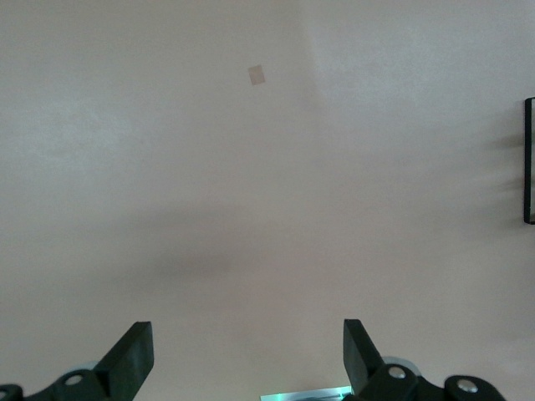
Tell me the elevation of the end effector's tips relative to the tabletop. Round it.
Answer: 17 inches.
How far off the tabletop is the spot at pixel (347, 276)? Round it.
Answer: 0 inches.
